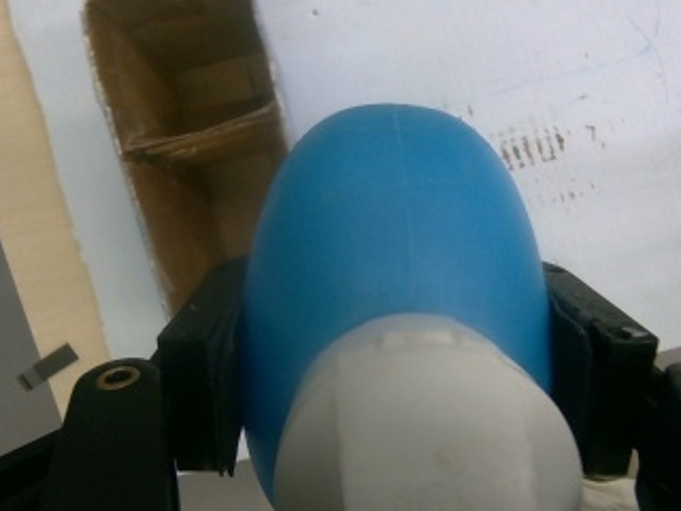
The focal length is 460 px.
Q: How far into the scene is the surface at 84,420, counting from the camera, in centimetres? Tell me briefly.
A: The range from the camera to the surface at 84,420 is 6.1 centimetres.
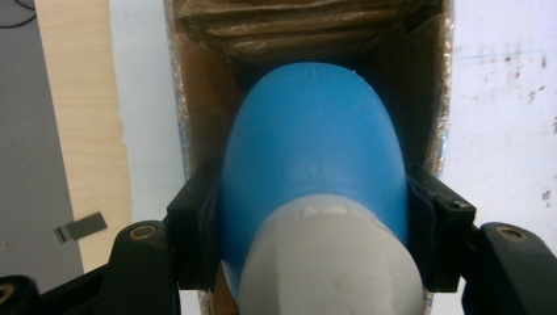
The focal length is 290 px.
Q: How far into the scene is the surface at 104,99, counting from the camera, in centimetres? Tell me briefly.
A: The range from the camera to the surface at 104,99 is 30.0 centimetres.
